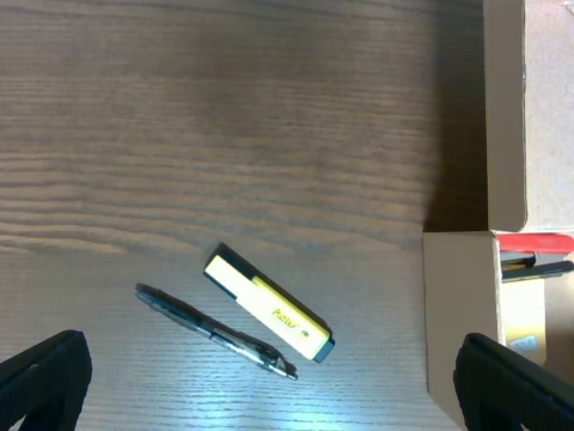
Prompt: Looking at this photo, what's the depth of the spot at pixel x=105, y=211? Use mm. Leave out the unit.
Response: 304

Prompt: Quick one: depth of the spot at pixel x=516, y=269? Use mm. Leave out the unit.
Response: 304

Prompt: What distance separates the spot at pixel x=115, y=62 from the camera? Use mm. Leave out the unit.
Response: 308

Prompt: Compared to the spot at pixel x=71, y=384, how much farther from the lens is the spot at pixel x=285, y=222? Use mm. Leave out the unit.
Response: 225

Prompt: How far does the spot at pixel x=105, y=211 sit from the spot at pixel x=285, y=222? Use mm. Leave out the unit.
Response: 144

